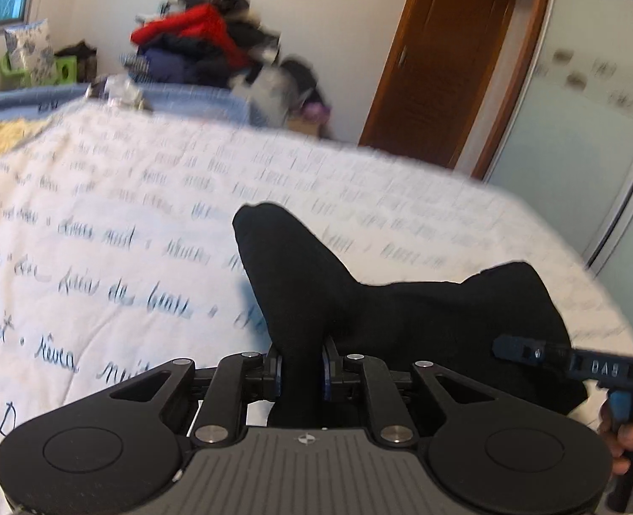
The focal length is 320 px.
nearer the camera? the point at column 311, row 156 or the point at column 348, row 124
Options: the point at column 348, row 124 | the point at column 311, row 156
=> the point at column 311, row 156
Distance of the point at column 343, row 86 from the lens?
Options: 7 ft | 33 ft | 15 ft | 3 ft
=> 7 ft
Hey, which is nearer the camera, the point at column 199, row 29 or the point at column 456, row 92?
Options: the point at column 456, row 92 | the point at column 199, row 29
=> the point at column 199, row 29
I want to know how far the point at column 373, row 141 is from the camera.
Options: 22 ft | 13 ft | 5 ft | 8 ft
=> 8 ft
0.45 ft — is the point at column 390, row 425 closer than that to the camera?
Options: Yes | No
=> Yes
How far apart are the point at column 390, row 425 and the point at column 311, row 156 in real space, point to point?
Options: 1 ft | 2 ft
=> 2 ft
